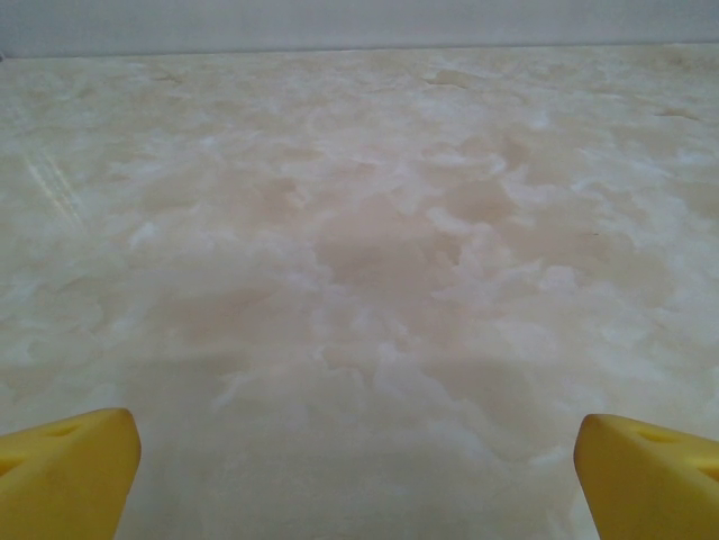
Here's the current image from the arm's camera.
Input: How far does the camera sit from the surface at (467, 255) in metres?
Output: 0.216
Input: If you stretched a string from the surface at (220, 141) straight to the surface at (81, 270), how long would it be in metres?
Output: 0.121
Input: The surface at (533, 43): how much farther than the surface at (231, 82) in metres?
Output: 0.064
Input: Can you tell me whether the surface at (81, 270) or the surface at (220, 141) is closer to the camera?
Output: surface at (81, 270)
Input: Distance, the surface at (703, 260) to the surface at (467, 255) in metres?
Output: 0.114
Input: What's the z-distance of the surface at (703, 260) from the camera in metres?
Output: 0.212
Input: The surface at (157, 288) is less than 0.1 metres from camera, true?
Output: no
